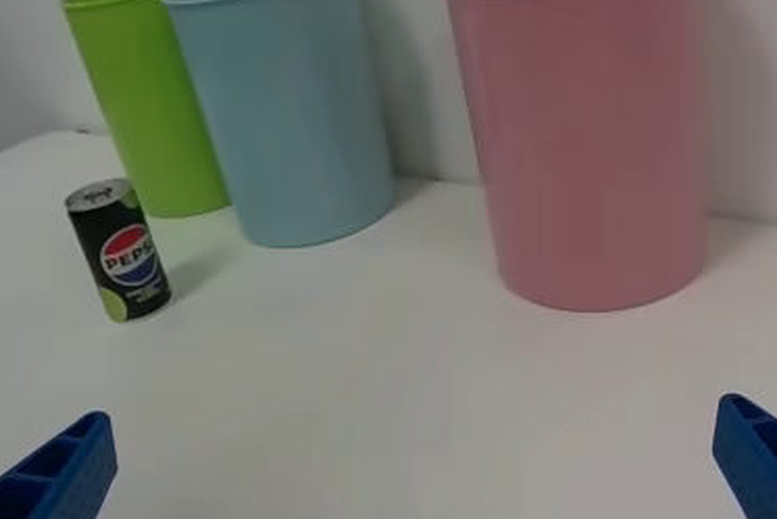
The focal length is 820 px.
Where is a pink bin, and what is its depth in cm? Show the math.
Location: (580, 86)
Edge pixels: (471, 121), (698, 115)
Size in the image = sqrt((698 - 471)**2 + (121 - 115)**2) = 227 px
True size ~ 13.2 cm
Depth = focal length * true size / size in the image = 820 * 13.2 / 227 = 47.7 cm
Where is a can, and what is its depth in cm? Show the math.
Location: (126, 265)
Edge pixels: (94, 185), (145, 312)
Size in the image = sqrt((145 - 94)**2 + (312 - 185)**2) = 137 px
True size ~ 10.5 cm
Depth = focal length * true size / size in the image = 820 * 10.5 / 137 = 62.8 cm
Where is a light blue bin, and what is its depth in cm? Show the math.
Location: (284, 80)
Edge pixels: (206, 123), (374, 81)
Size in the image = sqrt((374 - 206)**2 + (123 - 81)**2) = 173 px
True size ~ 14.0 cm
Depth = focal length * true size / size in the image = 820 * 14.0 / 173 = 66.4 cm
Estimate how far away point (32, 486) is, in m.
0.13
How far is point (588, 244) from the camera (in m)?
0.50
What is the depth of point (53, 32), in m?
1.04
